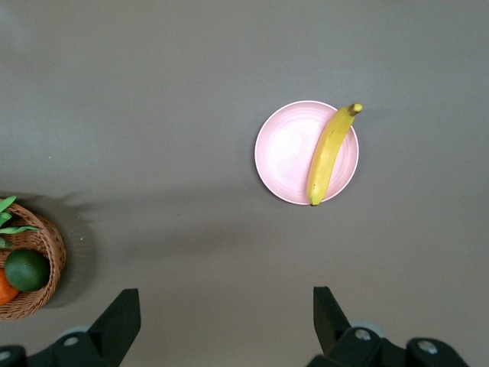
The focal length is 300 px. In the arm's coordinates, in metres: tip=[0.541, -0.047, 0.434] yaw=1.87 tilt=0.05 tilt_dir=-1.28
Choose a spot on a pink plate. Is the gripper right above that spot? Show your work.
Pink plate: pixel (287, 138)
Going straight down, the gripper lands at: (248, 189)
Gap right in the picture: about 0.077 m
Gap up in the picture: about 0.101 m
Picture right, in the arm's axes = (cos(yaw), sin(yaw)) = (cos(1.87), sin(1.87)) = (-0.295, 0.956)
Picture up, in the arm's axes = (-sin(yaw), cos(yaw)) = (-0.956, -0.295)
Move = gap right * picture right + gap up * picture up = 0.077 * (-0.295, 0.956) + 0.101 * (-0.956, -0.295) = (-0.119, 0.044) m
Target = tip + move = (0.541, -0.047) + (-0.119, 0.044) = (0.422, -0.003) m
Length of the move = sqrt((-0.119)^2 + 0.044^2) = 0.127 m
Lined up (within 0.02 m)? 0.127 >= 0.02, so no
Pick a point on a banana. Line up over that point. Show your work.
Banana: pixel (331, 138)
Going straight down, the gripper lands at: (248, 189)
Gap right in the picture: about 0.152 m
Gap up in the picture: about 0.098 m
Picture right, in the arm's axes = (cos(yaw), sin(yaw)) = (cos(1.87), sin(1.87)) = (-0.295, 0.956)
Picture up, in the arm's axes = (-sin(yaw), cos(yaw)) = (-0.956, -0.295)
Move = gap right * picture right + gap up * picture up = 0.152 * (-0.295, 0.956) + 0.098 * (-0.956, -0.295) = (-0.139, 0.116) m
Target = tip + move = (0.541, -0.047) + (-0.139, 0.116) = (0.402, 0.069) m
Length of the move = sqrt((-0.139)^2 + 0.116^2) = 0.181 m
Lined up before the move (within 0.02 m)? 0.181 >= 0.02, so no
